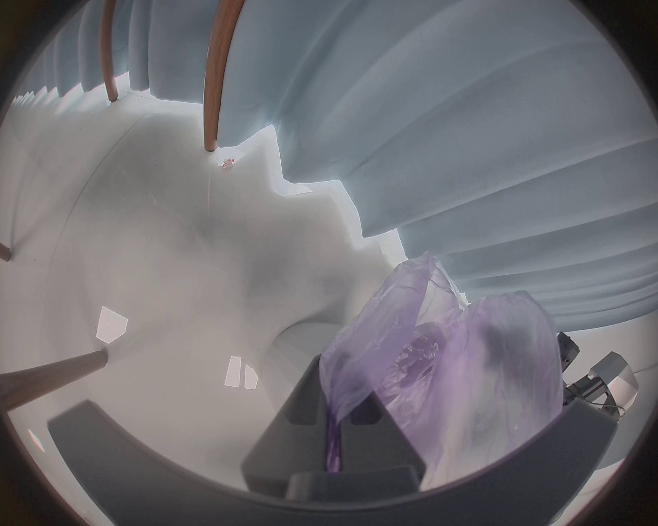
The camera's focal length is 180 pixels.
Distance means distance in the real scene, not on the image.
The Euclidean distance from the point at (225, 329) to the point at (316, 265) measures 213 mm.
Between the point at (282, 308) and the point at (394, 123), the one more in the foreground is the point at (394, 123).
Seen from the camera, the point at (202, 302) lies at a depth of 242 mm.
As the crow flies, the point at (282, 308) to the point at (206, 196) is 250 mm.
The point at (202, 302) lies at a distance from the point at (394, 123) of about 408 mm.
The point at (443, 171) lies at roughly 218 mm from the camera.
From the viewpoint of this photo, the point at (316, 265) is 375 mm away.
